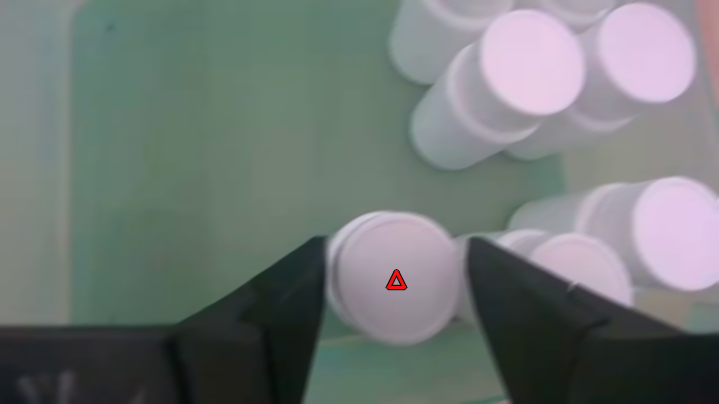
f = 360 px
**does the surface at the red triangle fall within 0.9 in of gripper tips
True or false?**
true

